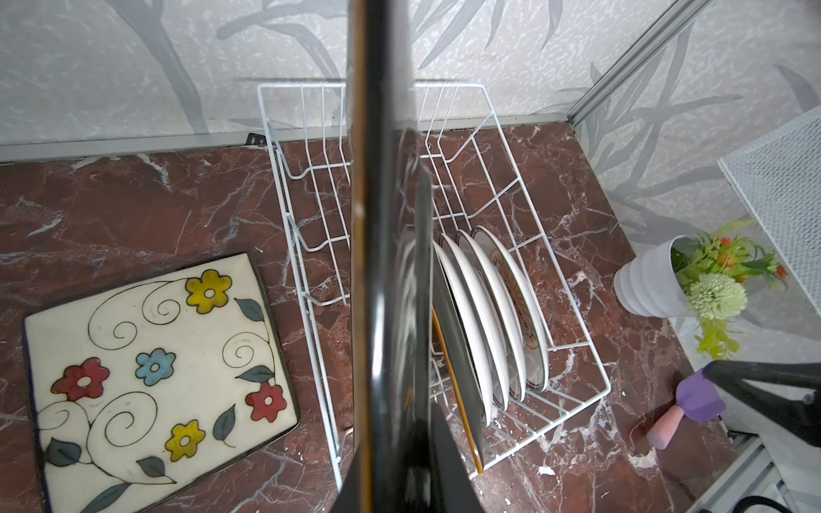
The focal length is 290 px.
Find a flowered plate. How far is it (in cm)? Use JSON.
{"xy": [155, 369], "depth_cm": 31.1}
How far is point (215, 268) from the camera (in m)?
0.351
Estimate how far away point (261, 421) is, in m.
0.321
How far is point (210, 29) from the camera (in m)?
0.327
